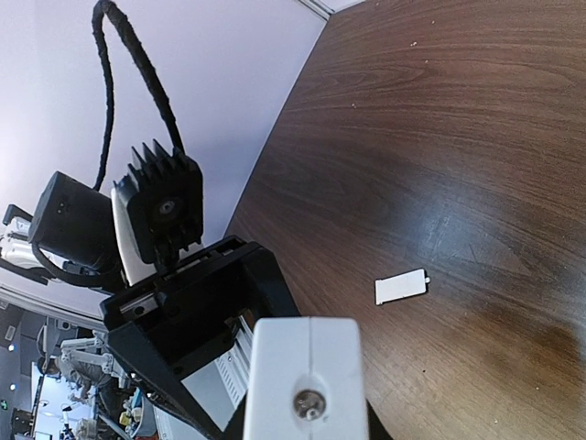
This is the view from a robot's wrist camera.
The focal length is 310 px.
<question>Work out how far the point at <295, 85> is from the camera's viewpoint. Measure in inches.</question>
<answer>27.4 inches</answer>
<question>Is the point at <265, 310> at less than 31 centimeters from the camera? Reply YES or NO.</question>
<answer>YES</answer>
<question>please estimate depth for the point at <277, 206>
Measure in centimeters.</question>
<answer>56.1 centimeters</answer>
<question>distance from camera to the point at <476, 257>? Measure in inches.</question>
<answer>9.6 inches</answer>
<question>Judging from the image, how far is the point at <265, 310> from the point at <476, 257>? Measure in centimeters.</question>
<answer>19.4 centimeters</answer>
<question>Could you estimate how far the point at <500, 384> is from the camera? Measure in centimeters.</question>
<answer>18.5 centimeters</answer>
